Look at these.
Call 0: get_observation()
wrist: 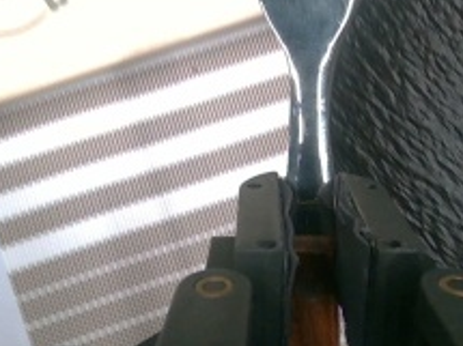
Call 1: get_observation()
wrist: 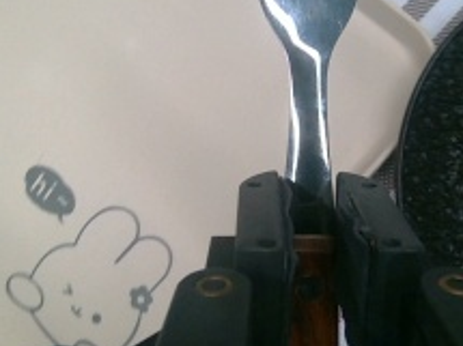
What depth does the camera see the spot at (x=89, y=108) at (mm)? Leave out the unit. 249
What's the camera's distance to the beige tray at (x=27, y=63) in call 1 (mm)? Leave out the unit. 259
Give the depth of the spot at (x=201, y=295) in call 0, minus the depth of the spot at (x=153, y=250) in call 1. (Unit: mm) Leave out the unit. -163
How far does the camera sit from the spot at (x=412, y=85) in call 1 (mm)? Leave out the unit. 224
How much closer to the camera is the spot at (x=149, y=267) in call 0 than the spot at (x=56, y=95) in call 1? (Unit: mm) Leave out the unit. 46
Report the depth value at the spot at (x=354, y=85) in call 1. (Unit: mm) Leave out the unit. 231
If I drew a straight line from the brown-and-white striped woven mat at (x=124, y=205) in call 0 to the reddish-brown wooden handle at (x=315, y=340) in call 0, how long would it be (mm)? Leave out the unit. 139
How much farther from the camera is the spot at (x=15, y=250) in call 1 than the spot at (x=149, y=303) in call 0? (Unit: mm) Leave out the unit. 35
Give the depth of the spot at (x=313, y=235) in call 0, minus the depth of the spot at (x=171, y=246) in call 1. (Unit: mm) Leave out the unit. -141
